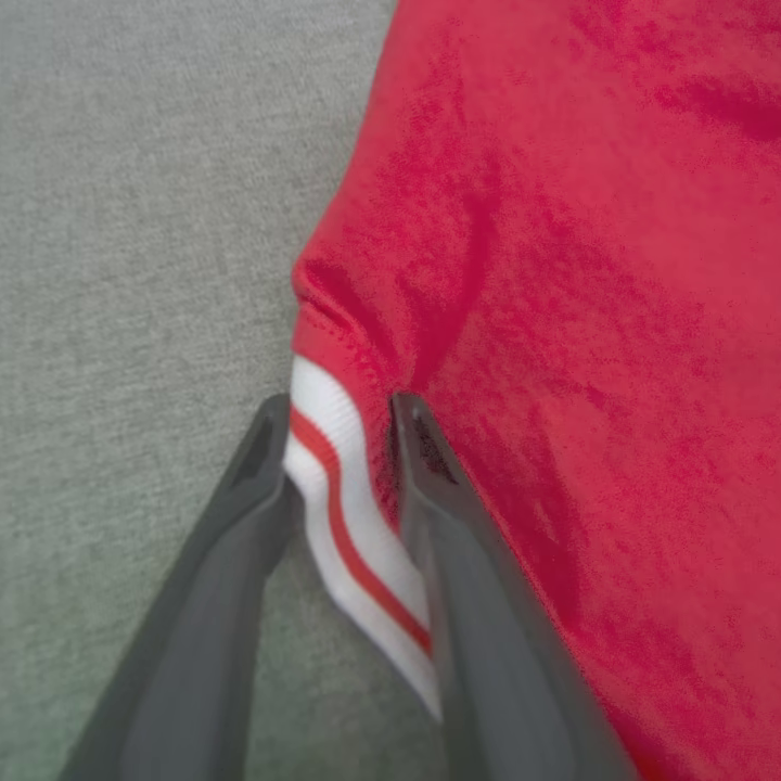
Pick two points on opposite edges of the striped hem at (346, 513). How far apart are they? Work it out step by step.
Physical span ≈ 5.5 cm
Edge pixels: (292, 370), (413, 689)
Apparent span = sqrt((413 - 292)^2 + (689 - 370)^2) = 341 px
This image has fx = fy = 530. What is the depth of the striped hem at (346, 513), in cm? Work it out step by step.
Depth = focal length * physical span / apparent span = 530 * 5.5 / 341 = 8.5 cm
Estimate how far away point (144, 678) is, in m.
0.057
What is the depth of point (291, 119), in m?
0.138
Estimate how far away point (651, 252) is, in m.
0.111
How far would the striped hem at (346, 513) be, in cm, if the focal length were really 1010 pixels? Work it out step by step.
Depth = focal length * physical span / apparent span = 1010 * 5.5 / 341 = 16.3 cm
